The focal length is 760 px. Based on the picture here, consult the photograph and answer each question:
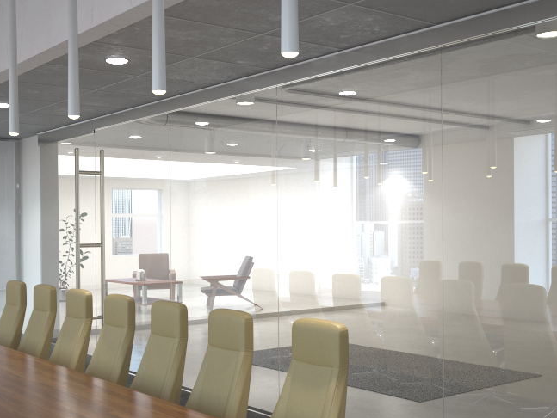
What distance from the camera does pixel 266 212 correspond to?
7.61 meters

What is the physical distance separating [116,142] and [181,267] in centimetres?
225

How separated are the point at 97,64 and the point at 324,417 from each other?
426 cm

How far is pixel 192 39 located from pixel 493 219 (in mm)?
2781

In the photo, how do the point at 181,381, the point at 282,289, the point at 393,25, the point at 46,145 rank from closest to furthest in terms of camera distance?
1. the point at 181,381
2. the point at 393,25
3. the point at 282,289
4. the point at 46,145

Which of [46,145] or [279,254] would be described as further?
[46,145]

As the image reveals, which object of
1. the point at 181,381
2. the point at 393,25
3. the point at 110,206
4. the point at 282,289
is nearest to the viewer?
the point at 181,381

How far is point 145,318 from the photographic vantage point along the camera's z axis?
948 centimetres

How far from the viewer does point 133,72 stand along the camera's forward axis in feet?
24.7

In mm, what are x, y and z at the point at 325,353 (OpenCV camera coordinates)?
(275, 839, 4429)

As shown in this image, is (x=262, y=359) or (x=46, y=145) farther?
(x=46, y=145)

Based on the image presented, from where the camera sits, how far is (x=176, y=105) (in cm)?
889

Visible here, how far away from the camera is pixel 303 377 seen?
4547 mm

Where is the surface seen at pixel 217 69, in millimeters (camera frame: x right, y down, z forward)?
(-595, -1355, 7436)

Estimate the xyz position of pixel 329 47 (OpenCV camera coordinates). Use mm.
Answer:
(434, -1386, 6636)

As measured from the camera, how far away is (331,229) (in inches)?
271

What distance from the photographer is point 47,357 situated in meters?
7.32

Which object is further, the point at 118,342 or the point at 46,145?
the point at 46,145

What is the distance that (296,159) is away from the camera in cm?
727

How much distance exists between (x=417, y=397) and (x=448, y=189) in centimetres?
168

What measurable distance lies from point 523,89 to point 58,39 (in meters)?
3.66

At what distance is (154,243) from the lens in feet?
30.5

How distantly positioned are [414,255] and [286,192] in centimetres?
168
